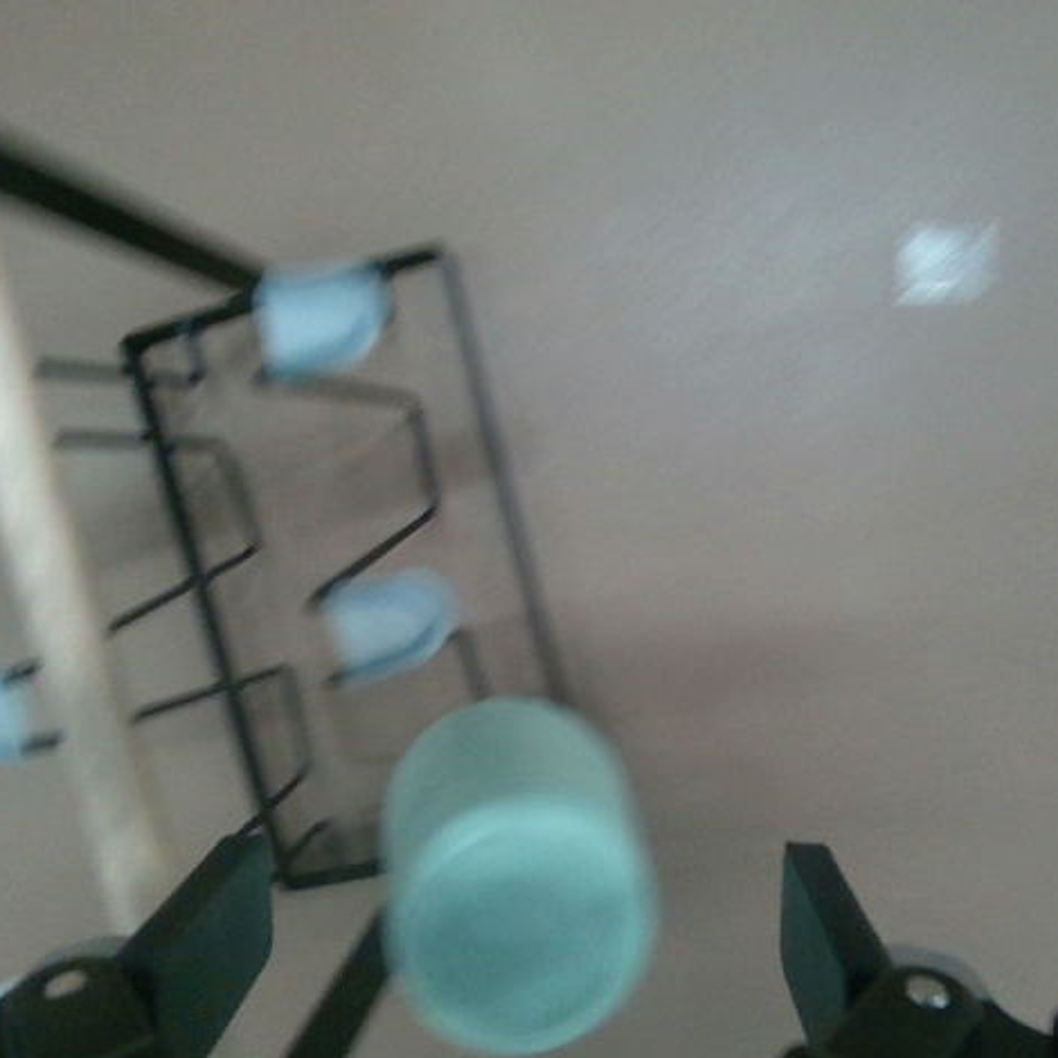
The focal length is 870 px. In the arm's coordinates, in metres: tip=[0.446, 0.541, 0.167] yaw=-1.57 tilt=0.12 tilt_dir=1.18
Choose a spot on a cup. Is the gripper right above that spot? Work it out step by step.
Cup: at (516, 901)
Spot straight below the gripper: (561, 789)
Offset right in the picture ≈ -0.009 m
Offset up in the picture ≈ -0.022 m
Picture right, in the arm's axes = (cos(yaw), sin(yaw)) = (cos(-1.57), sin(-1.57)) = (0.001, -1.000)
Picture up, in the arm's axes = (-sin(yaw), cos(yaw)) = (1.000, 0.001)
Move = offset right × picture right + offset up × picture up = -0.009 × (0.001, -1.000) + (-0.022) × (1.000, 0.001) = (-0.022, 0.009) m
Goal = tip + move = (0.446, 0.541) + (-0.022, 0.009) = (0.424, 0.550) m
Length of the move = √((-0.022)² + 0.009²) = 0.024 m
Lined up (within 0.02 m)? 0.024 ≥ 0.02, so no
